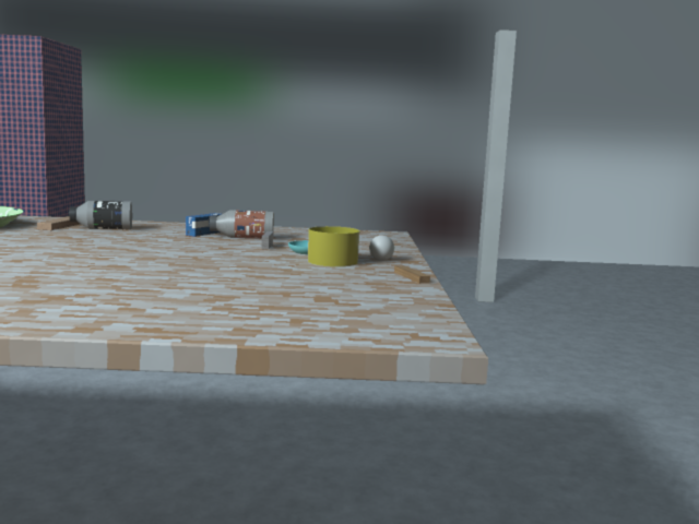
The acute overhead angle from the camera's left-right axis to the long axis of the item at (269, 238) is 89 degrees.
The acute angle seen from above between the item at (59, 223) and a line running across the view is 80 degrees.
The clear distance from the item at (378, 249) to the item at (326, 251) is 26 millimeters.
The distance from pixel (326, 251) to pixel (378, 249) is 101 millimeters.
